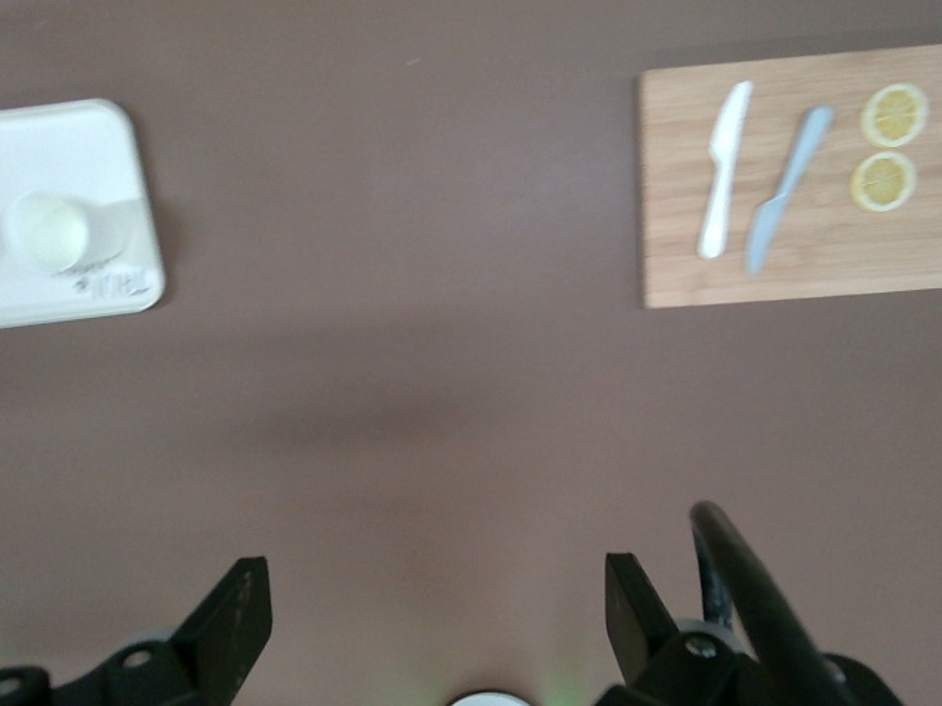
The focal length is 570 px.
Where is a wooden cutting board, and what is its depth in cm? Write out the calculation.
Pixel: (832, 249)
Edge pixels: (785, 60), (801, 296)
Size in the image = √((801 − 785)² + (296 − 60)²) = 237 px
Physical size ≈ 23.6 cm
Depth = focal length × physical size ÷ size in the image = 570 × 23.6 ÷ 237 = 56.8 cm
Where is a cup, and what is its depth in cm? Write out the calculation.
Pixel: (56, 234)
Edge pixels: (55, 272), (71, 197)
Size in the image = √((71 − 55)² + (272 − 197)²) = 77 px
Physical size ≈ 7.5 cm
Depth = focal length × physical size ÷ size in the image = 570 × 7.5 ÷ 77 = 55.5 cm
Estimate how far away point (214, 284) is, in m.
0.628
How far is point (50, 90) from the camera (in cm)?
59.4
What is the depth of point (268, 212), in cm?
61.1
